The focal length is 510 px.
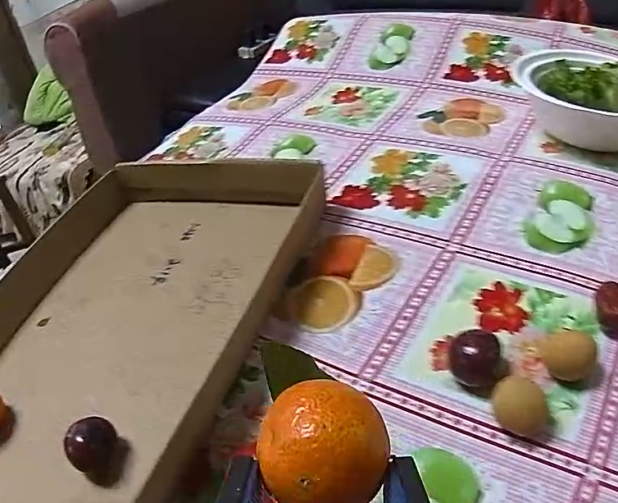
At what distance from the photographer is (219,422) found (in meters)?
0.243

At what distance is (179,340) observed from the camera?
0.947ft

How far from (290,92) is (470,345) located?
0.436m

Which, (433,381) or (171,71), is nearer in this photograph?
(433,381)

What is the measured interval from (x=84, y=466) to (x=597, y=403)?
0.832 feet

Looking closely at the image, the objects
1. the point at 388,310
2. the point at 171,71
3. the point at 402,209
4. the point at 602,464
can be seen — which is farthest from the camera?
the point at 171,71

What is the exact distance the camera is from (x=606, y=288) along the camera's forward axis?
0.242 meters

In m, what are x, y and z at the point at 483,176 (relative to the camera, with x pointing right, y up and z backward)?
(0.133, 0.062, -0.373)

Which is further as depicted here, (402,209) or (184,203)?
(184,203)

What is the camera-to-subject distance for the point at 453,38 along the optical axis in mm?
547

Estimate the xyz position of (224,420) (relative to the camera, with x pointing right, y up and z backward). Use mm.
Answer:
(-44, -85, -244)

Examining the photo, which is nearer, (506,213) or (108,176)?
(506,213)

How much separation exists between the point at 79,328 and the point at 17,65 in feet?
11.128

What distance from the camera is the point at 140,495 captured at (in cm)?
17.4

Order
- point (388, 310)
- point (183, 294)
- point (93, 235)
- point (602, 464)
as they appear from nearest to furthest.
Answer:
1. point (602, 464)
2. point (388, 310)
3. point (183, 294)
4. point (93, 235)

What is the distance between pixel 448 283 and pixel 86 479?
23.2cm

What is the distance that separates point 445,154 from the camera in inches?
16.02

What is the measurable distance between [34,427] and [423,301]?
242 mm

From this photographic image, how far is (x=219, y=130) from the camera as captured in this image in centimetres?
53.9

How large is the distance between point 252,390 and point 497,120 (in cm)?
34.7

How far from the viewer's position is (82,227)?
0.400 metres

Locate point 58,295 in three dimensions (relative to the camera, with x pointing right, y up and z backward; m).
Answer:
(-0.193, -0.028, -0.355)

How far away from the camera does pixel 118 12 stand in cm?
127.7
